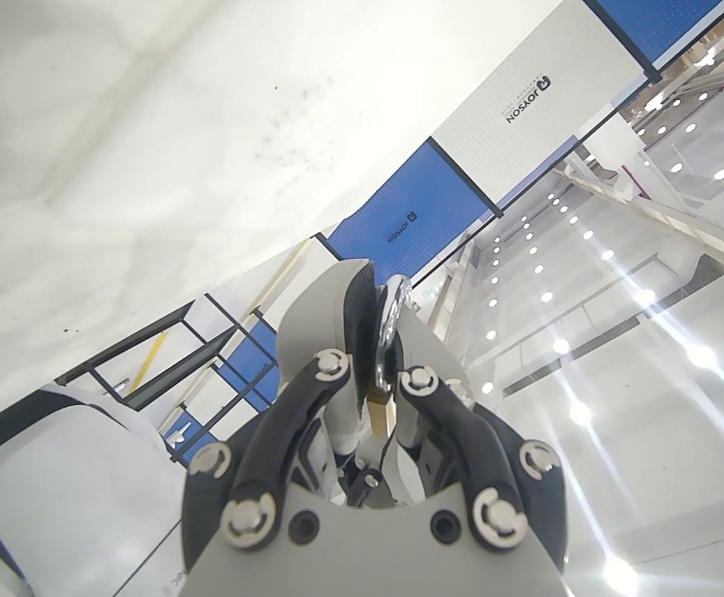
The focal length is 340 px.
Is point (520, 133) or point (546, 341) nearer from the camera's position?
point (520, 133)

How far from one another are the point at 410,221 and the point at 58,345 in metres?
3.085

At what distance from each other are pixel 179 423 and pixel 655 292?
1088.3 centimetres

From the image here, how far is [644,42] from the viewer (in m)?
1.973

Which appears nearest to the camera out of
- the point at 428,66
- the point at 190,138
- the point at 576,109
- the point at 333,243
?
the point at 190,138

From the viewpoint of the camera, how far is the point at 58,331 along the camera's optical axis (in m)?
0.201

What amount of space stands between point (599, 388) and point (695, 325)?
8.159ft

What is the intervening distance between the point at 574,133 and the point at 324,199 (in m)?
2.799

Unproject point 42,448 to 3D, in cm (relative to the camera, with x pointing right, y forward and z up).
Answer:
(-36.6, 37.7, -17.2)

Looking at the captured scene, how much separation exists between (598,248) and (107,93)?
11.336 m

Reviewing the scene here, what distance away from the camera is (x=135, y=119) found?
11.6cm

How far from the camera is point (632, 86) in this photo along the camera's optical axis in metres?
2.101

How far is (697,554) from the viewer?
4691mm

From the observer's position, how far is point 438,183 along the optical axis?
2899 millimetres

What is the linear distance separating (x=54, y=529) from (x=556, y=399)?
959.7 centimetres

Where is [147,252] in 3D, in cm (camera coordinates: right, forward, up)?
(-12.7, 20.2, 2.7)

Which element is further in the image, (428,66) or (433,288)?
(433,288)

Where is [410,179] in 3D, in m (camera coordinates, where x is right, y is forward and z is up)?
(0.434, 2.987, 1.078)

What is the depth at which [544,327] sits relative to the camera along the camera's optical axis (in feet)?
29.816

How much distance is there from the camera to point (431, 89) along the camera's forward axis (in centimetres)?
33.3

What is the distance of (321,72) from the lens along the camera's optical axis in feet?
0.551

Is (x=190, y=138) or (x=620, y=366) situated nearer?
(x=190, y=138)

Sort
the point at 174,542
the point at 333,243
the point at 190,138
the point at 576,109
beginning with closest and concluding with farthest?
the point at 190,138
the point at 174,542
the point at 576,109
the point at 333,243
